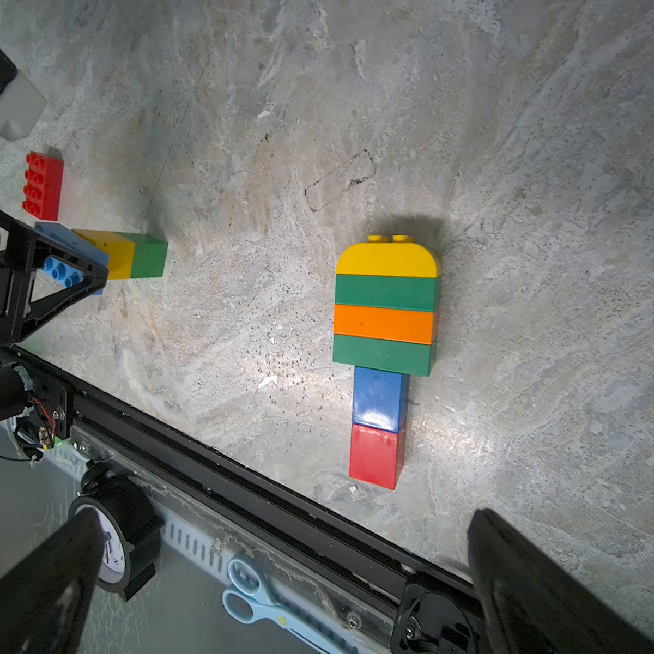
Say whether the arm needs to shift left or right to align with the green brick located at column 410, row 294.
Looks like right.
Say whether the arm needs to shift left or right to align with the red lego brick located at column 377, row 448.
Looks like right.
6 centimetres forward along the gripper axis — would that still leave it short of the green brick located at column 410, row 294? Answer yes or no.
yes
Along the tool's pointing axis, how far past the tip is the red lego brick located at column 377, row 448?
Roughly 12.7 centimetres ahead of the tips.
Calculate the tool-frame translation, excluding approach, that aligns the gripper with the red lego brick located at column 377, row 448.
Move 6.5 centimetres right and 9.5 centimetres down.
